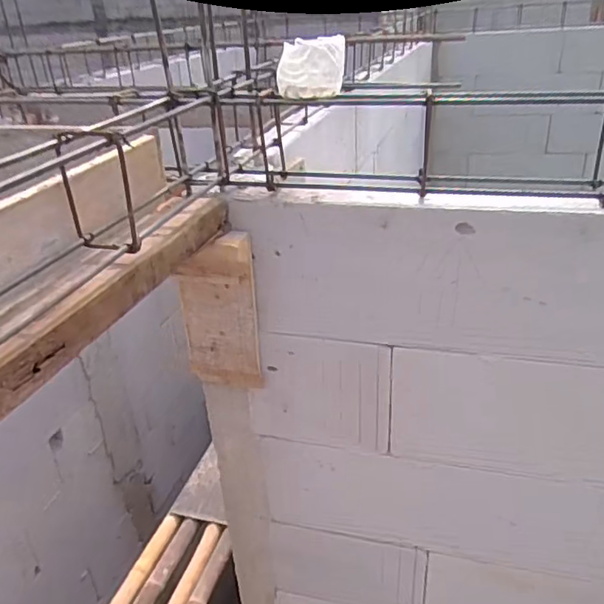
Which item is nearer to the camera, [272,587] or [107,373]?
[272,587]

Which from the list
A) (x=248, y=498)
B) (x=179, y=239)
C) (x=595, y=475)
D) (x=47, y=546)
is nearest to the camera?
(x=179, y=239)

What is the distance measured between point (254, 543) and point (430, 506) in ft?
1.157

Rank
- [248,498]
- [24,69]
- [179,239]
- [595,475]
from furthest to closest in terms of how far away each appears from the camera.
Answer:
[24,69], [248,498], [595,475], [179,239]

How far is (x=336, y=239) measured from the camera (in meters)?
0.713

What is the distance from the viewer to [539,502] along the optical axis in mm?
876

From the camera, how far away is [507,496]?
35.29 inches

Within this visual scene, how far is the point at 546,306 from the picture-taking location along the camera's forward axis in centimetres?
67.3

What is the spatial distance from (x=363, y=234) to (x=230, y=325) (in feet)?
0.794

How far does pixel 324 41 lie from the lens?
0.646m

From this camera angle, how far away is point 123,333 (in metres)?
2.121

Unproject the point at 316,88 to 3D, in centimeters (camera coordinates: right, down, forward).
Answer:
(1.7, -25.1, 65.5)

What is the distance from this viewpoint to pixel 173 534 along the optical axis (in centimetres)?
182.3

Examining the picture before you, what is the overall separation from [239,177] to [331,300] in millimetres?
222

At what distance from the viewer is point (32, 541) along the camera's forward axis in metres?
1.839

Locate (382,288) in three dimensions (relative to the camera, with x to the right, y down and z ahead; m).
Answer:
(0.105, -0.018, 0.726)

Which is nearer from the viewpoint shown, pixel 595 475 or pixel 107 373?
pixel 595 475

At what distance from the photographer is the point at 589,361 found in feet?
2.249

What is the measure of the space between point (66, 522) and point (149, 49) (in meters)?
1.773

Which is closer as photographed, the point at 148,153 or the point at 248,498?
the point at 148,153

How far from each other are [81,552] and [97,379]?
0.670m

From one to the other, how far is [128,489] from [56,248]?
6.724ft

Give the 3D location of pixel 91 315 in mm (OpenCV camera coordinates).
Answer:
(-185, 12, 487)
